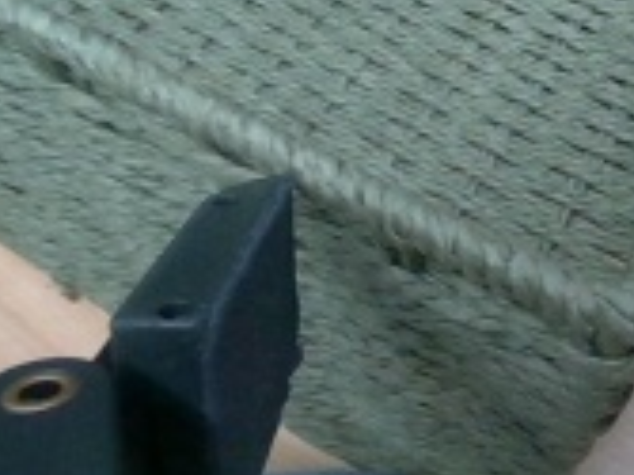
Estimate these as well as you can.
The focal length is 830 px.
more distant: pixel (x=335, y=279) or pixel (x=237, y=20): Pixel (x=237, y=20).
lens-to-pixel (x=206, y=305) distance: 7.5 centimeters.
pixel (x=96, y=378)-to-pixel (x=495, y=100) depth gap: 17.8 centimeters.
